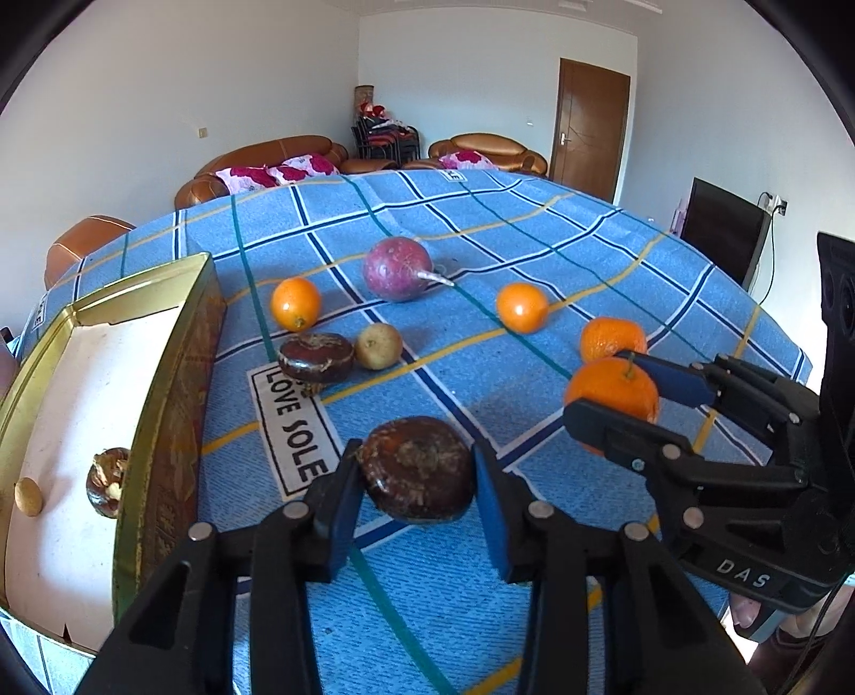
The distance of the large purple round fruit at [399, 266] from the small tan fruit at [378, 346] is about 7.2 centimetres.
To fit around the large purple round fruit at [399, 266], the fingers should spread 5.0 centimetres.
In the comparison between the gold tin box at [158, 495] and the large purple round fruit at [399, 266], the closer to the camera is the gold tin box.
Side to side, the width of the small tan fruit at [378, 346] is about 2.7 centimetres.
